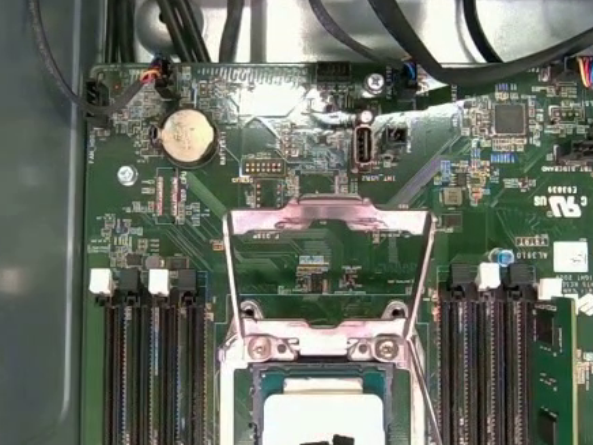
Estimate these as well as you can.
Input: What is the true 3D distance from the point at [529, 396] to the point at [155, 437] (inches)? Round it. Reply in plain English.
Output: Close to 5 inches.
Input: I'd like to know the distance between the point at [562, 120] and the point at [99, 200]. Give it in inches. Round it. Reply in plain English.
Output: 7 inches
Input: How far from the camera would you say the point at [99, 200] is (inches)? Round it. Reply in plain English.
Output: Depth: 8 inches.
